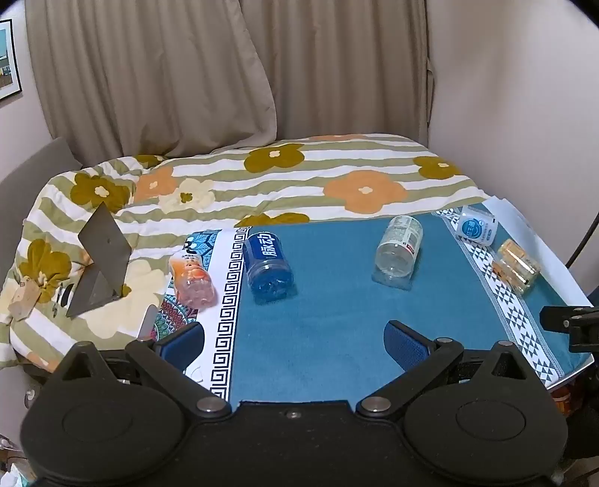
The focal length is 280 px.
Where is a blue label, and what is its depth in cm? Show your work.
Position in the image: (265, 244)
Edges: (251, 250), (279, 243)
Apparent size = √((279 - 251)² + (250 - 243)²) = 29 px
True size ≈ 4.2 cm
Distance = focal length × true size / apparent size = 280 × 4.2 / 29 = 40.6 cm
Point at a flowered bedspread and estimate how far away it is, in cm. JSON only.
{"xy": [354, 176], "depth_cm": 97.9}
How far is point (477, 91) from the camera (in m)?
0.80
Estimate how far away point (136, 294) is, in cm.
66.3
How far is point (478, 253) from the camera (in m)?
0.42
